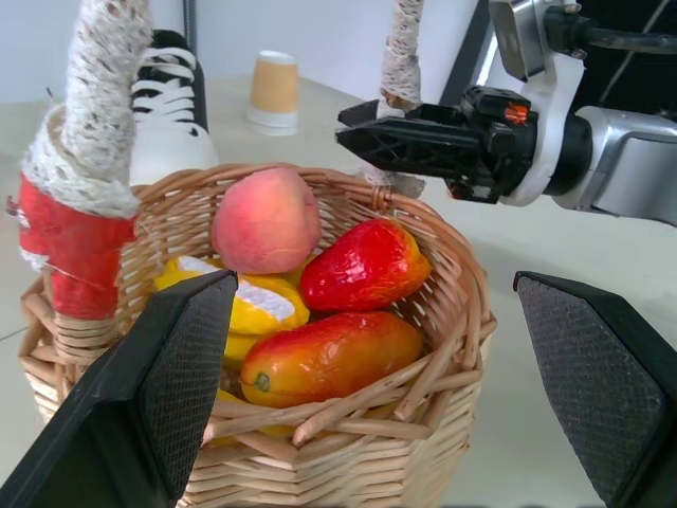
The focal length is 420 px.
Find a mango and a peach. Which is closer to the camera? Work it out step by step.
Mango: at (332, 357), depth ≈ 18.8 cm
Peach: at (267, 232), depth ≈ 22.3 cm
Comparison: 18.8 < 22.3
Closer: mango
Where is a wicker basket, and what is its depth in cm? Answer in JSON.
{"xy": [394, 457], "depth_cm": 13.8}
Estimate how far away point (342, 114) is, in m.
0.257
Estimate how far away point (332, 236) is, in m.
0.286
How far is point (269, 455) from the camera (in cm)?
11.6
